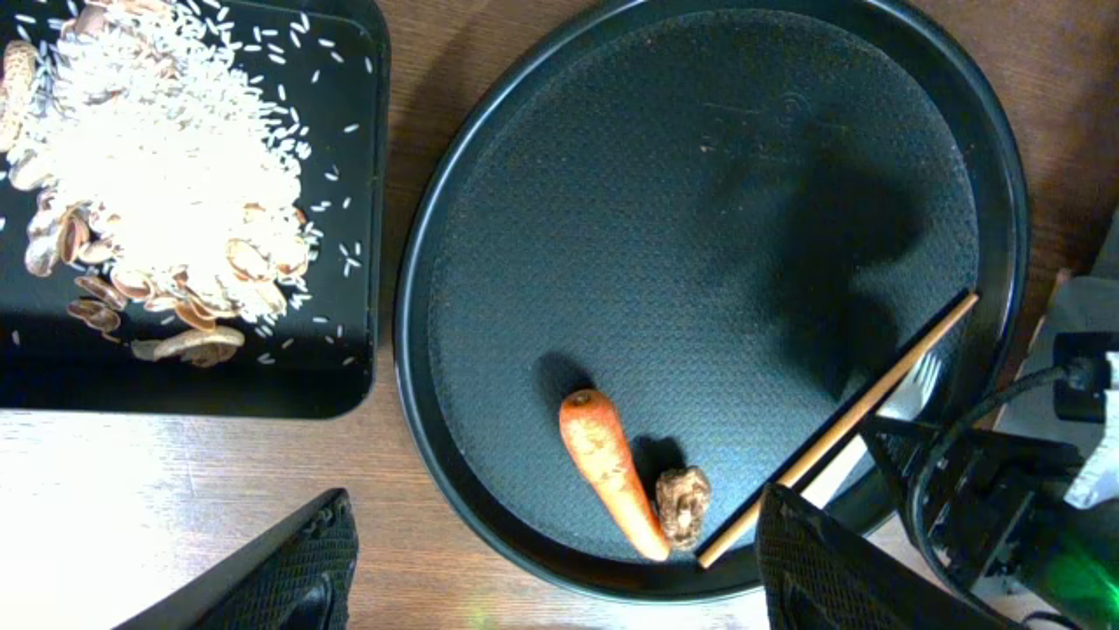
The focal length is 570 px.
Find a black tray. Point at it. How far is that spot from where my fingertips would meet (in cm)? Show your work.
Where the fingertips would meet: at (555, 517), depth ≈ 9.5 cm
Black tray: at (724, 200), depth ≈ 30.2 cm
Forward = object depth - fingertip depth = 30.2 - 9.5 = 20.7 cm
Right of the fingertips ≈ 8.8 cm
Down from the fingertips ≈ -9.5 cm
Total distance = √(forward² + right² + down²) = √(20.7² + 8.8² + (-9.5)²) = 24.4 cm
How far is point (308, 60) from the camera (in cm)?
25.0
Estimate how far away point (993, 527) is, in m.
0.249
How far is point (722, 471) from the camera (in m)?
0.355
